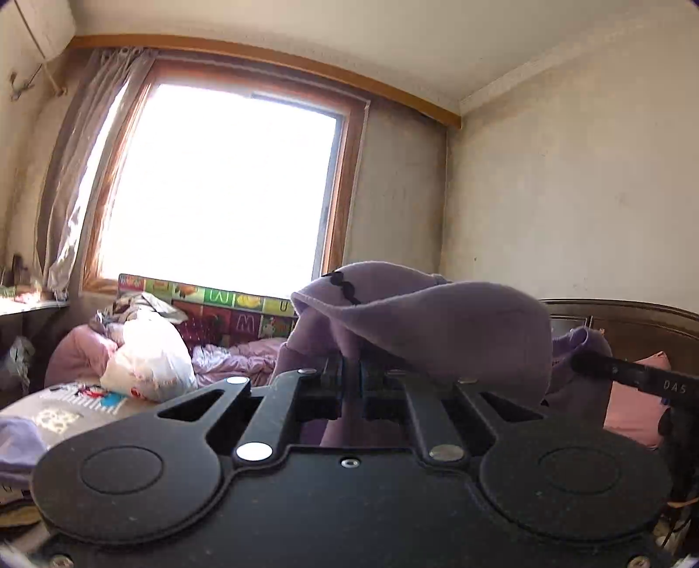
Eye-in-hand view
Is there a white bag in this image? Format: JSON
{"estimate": true}
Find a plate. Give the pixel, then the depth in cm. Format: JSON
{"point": null, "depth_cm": null}
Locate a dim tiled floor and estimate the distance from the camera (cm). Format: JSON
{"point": null, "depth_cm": null}
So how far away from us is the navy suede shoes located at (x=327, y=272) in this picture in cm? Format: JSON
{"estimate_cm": null}
